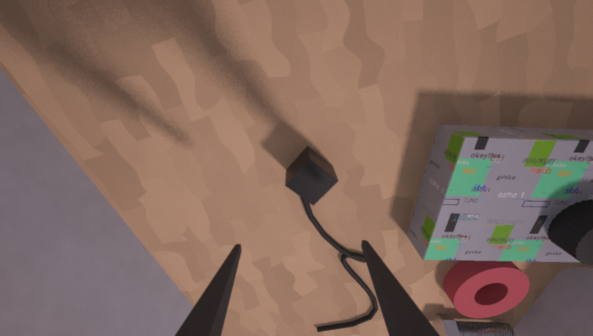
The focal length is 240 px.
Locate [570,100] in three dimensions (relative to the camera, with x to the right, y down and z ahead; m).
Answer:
(0.204, -0.050, 0.179)

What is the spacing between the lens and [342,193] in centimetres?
20.9

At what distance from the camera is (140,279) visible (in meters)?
0.330

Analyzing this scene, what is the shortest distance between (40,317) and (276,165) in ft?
0.847

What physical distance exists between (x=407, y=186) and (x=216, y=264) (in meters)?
0.196

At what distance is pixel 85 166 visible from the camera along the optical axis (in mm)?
195

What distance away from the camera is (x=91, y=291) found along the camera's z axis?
0.267m

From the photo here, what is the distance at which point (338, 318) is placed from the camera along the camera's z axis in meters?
0.278

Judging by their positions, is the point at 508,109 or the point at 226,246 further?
the point at 226,246

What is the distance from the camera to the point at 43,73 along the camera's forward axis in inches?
6.54

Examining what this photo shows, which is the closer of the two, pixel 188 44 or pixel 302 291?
pixel 188 44

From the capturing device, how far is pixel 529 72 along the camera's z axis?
0.171 metres

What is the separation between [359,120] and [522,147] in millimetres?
107

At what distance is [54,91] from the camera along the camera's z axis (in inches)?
6.73

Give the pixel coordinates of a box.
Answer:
(499, 192)

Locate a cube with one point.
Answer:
(310, 176)

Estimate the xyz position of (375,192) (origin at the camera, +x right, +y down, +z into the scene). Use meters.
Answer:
(0.068, 0.022, 0.210)

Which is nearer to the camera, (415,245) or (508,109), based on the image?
(508,109)

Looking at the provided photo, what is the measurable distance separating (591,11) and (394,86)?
129 mm

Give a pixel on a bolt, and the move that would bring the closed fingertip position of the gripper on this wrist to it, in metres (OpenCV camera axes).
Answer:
[470, 327], offset (0.188, 0.127, 0.112)
